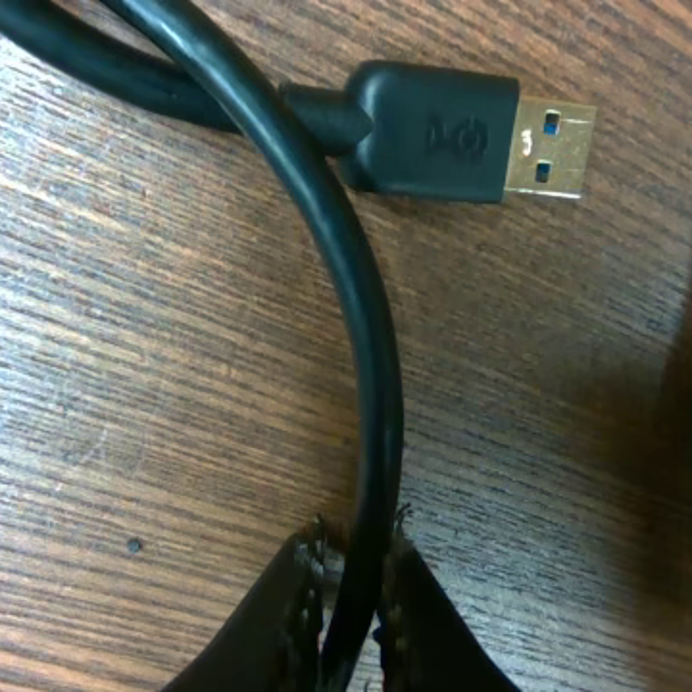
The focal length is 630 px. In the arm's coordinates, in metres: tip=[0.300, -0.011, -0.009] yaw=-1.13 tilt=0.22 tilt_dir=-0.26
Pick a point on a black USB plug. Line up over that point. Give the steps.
Black USB plug: at (435, 133)
Where the gripper would land: (350, 568)
Offset right in the picture ≈ 0.009 m
Offset up in the picture ≈ 0.063 m
Picture right, in the arm's axes = (cos(yaw), sin(yaw)) = (cos(-1.13), sin(-1.13)) = (0.427, -0.904)
Picture up, in the arm's axes = (-sin(yaw), cos(yaw)) = (0.904, 0.427)
Move = offset right × picture right + offset up × picture up = 0.009 × (0.427, -0.904) + 0.063 × (0.904, 0.427) = (0.061, 0.019) m
New position = tip + move = (0.300, -0.011) + (0.061, 0.019) = (0.361, 0.008) m
Length of the move = √(0.061² + 0.019²) = 0.064 m
Lined up already (within 0.02 m)? 0.064 ≥ 0.02, so no
